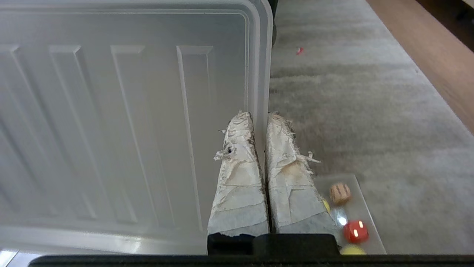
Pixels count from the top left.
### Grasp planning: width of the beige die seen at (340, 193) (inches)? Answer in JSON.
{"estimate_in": 2.3}

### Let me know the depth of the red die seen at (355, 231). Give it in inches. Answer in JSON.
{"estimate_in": 24.7}

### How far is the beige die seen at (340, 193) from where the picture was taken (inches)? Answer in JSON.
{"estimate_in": 27.2}

